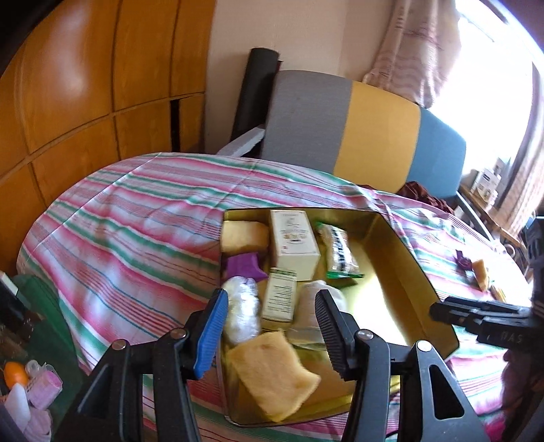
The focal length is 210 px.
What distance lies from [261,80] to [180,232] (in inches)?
38.96

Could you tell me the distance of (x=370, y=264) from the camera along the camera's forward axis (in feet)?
1.032

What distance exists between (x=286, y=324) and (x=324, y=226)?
0.182 m

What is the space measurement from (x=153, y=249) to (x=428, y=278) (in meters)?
0.413

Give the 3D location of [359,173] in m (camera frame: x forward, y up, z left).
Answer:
(0.931, 0.317, -0.439)

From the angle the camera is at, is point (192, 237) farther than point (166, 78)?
No

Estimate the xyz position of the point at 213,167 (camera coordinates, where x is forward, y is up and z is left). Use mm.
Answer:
(514, 186, 150)

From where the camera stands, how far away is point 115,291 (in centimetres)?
22.2

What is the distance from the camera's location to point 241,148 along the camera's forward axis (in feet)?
2.350

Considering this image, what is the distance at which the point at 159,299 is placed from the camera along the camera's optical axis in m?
0.230

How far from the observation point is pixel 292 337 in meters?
0.189

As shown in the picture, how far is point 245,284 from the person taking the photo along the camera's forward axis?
0.223 meters

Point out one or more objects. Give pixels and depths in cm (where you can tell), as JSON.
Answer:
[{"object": "gold tray", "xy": [401, 258], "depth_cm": 28.6}, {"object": "yellow sponge", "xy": [272, 371], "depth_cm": 14.7}, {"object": "white box", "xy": [294, 242], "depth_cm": 26.3}, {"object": "snack packet", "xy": [340, 252], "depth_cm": 28.9}, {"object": "small sponge chunk", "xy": [480, 270]}]

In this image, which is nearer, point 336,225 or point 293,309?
point 293,309

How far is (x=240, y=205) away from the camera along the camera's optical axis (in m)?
0.400

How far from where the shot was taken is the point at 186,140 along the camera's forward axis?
41.33 inches

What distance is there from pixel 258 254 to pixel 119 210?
31.2 centimetres
